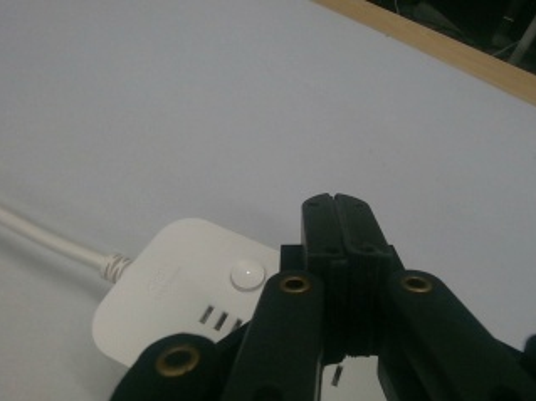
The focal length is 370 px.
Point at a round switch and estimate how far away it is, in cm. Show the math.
Pixel: (249, 272)
Opposite edges: (235, 287), (259, 263)
Size in pixels = √((259 - 235)² + (287 - 263)²) = 34 px
True size ≈ 1.4 cm
Depth = focal length × true size / size in pixels = 370 × 1.4 / 34 = 15.2 cm
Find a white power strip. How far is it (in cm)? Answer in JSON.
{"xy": [187, 289], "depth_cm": 14.6}
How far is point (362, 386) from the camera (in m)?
0.13
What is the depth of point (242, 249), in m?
0.16
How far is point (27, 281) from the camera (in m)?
0.17
